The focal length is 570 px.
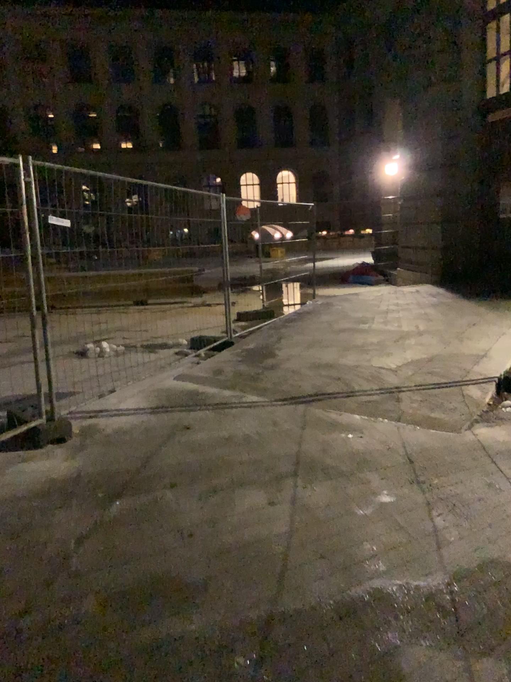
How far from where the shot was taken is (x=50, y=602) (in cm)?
224

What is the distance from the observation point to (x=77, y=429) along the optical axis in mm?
4250

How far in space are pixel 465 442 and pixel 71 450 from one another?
2.65m

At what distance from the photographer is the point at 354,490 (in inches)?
124

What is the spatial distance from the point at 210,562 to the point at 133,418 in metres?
2.16

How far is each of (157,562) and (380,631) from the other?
1003mm

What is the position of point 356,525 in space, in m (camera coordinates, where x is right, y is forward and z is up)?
(0.50, 2.77, -0.93)

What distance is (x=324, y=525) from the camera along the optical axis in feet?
9.11

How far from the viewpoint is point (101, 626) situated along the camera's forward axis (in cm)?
210

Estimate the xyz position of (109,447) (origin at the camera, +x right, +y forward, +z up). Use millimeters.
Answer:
(-997, 3891, -783)

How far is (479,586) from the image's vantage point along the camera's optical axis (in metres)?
2.28

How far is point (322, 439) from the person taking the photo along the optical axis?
156 inches

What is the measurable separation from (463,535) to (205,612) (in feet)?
4.19

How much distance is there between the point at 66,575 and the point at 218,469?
4.11 ft

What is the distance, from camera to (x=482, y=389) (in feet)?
16.0

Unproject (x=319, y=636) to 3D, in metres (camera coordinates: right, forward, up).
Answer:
(0.23, 2.01, -1.07)

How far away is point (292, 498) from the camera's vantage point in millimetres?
3078
